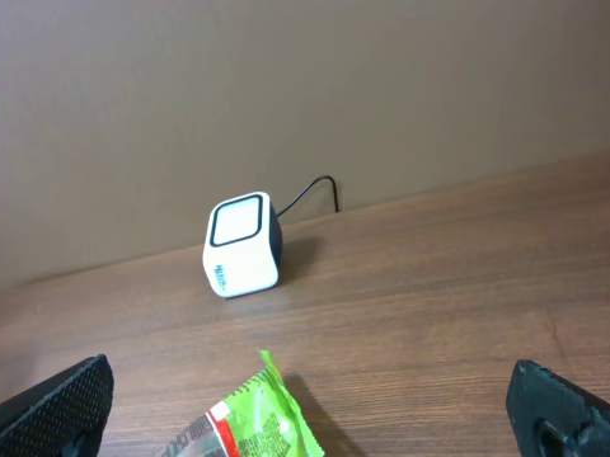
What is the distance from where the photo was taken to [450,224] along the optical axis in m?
0.494

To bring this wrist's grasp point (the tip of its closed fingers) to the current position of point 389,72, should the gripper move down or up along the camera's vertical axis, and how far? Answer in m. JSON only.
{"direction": "up", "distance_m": 0.236}

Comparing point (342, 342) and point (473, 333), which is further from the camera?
point (342, 342)

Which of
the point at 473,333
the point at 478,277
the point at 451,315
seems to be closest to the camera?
the point at 473,333

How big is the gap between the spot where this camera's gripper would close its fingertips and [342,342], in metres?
0.293

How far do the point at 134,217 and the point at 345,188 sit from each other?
0.372 m

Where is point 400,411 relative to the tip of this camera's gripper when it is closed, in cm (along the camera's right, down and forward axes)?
(6.8, 9.7, 19.8)

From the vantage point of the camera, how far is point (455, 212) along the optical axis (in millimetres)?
515

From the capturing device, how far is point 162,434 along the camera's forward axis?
352mm

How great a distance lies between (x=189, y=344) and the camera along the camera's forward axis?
1.496ft

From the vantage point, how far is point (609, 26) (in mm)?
462

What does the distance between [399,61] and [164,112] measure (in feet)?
1.125

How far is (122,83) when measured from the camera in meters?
0.601

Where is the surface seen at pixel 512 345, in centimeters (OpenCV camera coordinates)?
(15.8, 8.9, 31.0)

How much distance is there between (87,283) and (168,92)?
0.376 meters

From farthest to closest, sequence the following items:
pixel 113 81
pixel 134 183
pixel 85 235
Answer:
1. pixel 85 235
2. pixel 134 183
3. pixel 113 81

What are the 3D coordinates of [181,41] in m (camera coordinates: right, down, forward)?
(-0.168, -0.254, 0.558)

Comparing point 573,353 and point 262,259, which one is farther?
point 262,259

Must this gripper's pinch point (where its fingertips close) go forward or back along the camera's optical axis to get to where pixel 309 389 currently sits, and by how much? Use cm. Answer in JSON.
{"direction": "forward", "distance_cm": 24.6}

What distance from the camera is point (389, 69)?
0.527 m

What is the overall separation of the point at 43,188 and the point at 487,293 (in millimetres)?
724

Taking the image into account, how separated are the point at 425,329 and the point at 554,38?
38.5 cm

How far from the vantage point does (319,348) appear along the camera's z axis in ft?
1.249

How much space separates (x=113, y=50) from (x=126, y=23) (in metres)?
0.044

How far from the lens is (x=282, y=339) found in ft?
1.346

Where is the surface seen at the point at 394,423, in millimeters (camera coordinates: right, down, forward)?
(63, 137, 287)
